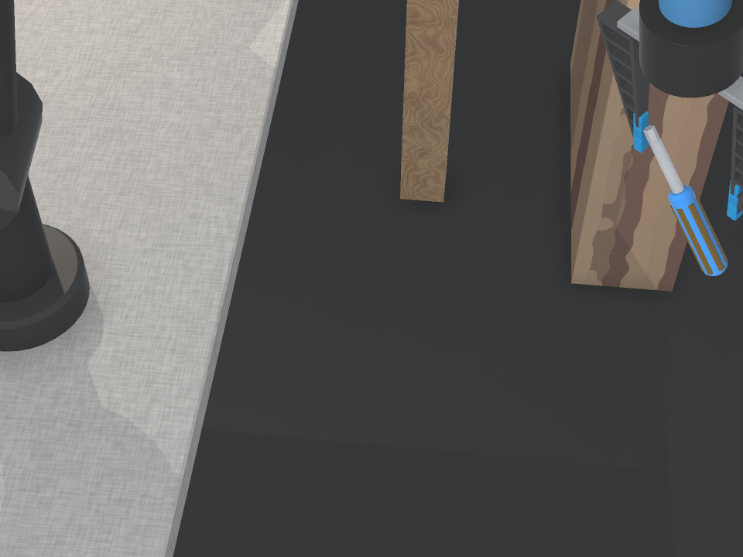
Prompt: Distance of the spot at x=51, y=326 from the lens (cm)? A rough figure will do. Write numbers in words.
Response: Ninety-three centimetres.

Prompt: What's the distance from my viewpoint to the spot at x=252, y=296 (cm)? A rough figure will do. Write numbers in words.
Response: Two hundred seven centimetres.

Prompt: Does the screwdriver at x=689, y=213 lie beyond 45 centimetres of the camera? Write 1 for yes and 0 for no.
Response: 1

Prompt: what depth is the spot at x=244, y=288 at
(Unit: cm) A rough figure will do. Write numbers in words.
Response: Two hundred eight centimetres.

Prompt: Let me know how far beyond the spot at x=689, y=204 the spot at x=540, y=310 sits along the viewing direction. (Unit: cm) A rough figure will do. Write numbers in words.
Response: One hundred seventeen centimetres.

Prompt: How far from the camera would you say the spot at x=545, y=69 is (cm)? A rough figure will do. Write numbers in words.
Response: Two hundred forty-five centimetres.

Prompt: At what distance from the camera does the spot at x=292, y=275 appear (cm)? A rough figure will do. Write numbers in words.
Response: Two hundred ten centimetres.

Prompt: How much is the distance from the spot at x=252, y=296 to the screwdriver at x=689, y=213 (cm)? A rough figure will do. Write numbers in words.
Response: One hundred twenty-six centimetres.

